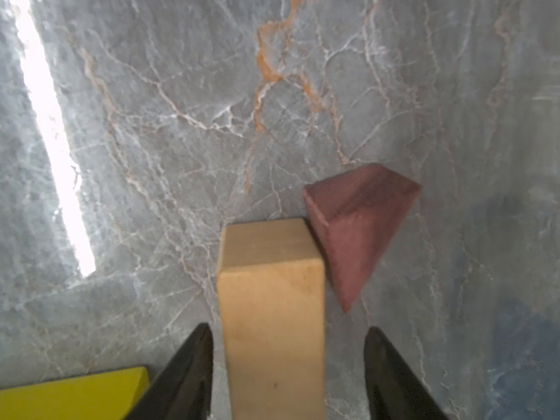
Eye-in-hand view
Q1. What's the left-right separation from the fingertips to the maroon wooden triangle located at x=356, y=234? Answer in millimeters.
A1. Something like 19 millimeters right.

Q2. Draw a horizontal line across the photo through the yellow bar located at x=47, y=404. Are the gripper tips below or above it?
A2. In the photo, the gripper tips are above the yellow bar located at x=47, y=404.

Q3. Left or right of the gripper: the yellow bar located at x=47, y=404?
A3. Going by the photo, left.

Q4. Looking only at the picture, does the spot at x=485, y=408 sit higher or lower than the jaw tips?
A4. The spot at x=485, y=408 is lower in the picture.

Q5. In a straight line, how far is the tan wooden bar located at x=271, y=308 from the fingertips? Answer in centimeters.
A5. It measures 2.4 centimeters.

